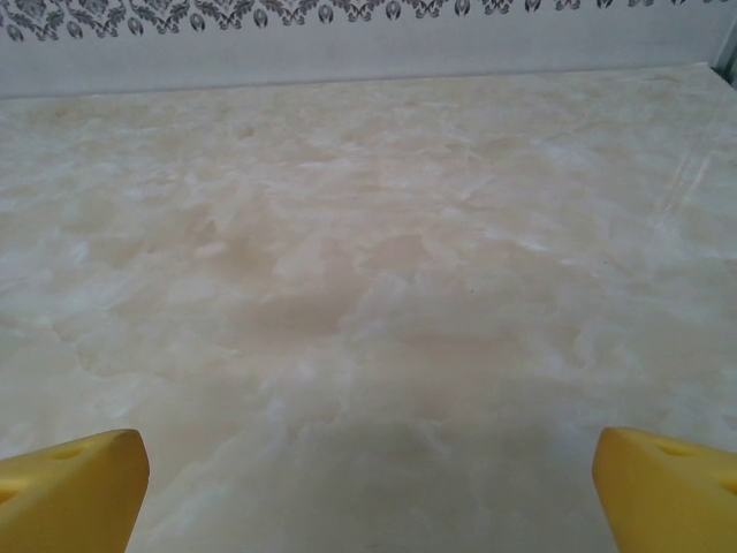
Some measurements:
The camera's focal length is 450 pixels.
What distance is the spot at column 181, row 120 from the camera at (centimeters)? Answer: That's 36.7 centimeters.
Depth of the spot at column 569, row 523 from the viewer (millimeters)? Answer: That's 148 millimeters.
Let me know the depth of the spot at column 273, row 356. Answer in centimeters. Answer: I'd estimate 20.2 centimeters.
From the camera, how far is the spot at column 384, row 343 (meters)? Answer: Looks like 0.203 meters.
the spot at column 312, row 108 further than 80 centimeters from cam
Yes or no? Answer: no
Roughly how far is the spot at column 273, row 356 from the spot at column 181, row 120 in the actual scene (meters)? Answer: About 0.258 meters, straight-line.
